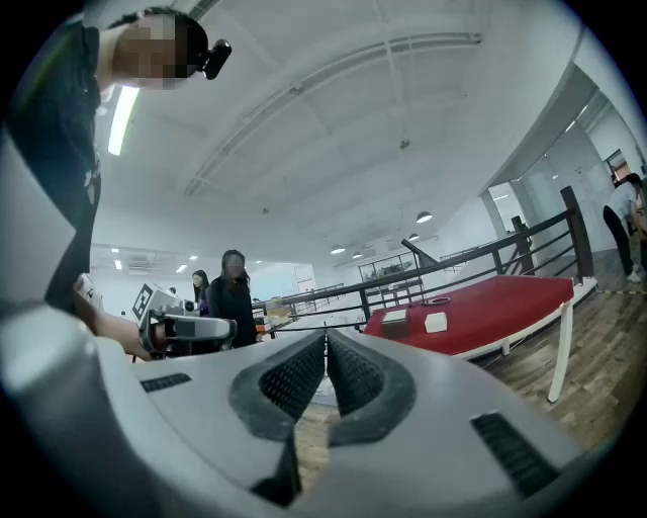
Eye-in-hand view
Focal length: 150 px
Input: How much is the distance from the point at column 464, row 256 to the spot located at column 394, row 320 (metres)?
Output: 1.05
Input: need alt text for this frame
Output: Fisheye view past a gripper's jaws into a bright white room with a red-topped table, a dark railing and several people.
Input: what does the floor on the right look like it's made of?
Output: It looks like wood planks or a wood-effect laminate.
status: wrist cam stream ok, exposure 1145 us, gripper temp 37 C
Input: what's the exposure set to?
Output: 1145 us
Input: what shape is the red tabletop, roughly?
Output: It looks like a flat four-sided slab, stretched a bit by the fisheye lens.
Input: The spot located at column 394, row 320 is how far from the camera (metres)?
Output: 0.65
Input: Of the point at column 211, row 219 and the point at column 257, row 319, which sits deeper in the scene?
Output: point at column 211, row 219
